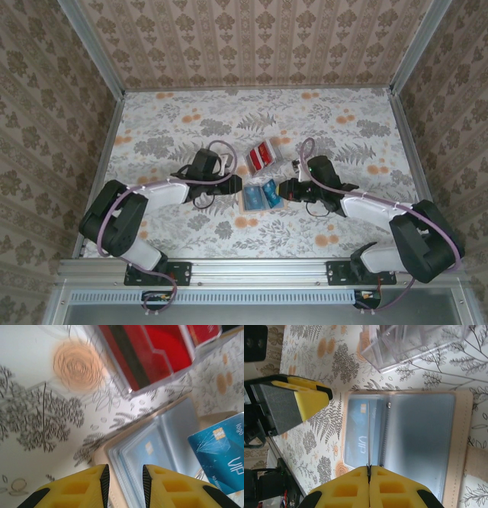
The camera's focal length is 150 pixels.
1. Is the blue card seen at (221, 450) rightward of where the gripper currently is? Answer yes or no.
Yes.
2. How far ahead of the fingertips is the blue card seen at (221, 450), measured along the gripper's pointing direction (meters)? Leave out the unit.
0.04
